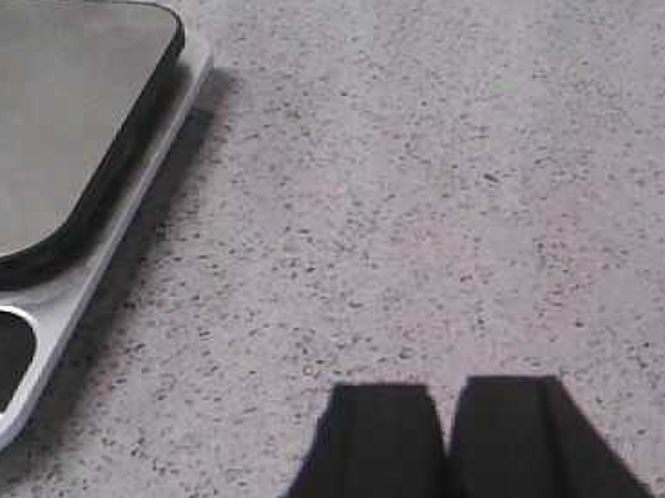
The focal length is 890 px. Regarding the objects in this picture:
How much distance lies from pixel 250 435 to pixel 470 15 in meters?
0.242

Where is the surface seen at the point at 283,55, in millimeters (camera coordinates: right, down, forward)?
(-22, -86, 397)

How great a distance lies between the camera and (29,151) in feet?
0.971

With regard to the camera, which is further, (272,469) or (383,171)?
(383,171)

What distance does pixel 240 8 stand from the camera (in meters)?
0.429

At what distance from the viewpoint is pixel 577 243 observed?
0.301m

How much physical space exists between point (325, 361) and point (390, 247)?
5.2 centimetres

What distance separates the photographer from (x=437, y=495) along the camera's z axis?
0.099 metres

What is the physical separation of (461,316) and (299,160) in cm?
9.8

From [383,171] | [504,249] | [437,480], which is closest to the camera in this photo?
[437,480]

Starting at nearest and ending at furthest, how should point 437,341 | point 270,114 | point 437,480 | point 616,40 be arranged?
point 437,480 < point 437,341 < point 270,114 < point 616,40

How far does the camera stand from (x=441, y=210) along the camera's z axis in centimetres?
31.8

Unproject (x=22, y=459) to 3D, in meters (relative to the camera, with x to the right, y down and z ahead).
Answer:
(-0.083, 0.057, 0.258)

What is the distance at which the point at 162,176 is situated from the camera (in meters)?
0.340

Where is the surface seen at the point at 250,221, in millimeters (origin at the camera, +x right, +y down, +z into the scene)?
(-29, -10, 320)

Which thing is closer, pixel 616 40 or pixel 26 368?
pixel 26 368

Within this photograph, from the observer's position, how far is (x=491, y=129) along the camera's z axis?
35.0cm

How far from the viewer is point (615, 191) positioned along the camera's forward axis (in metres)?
0.319

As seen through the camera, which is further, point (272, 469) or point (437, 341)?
point (437, 341)

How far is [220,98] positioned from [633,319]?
19.3 centimetres

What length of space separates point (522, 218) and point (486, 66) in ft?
0.325

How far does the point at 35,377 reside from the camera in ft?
0.822

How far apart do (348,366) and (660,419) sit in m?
0.092
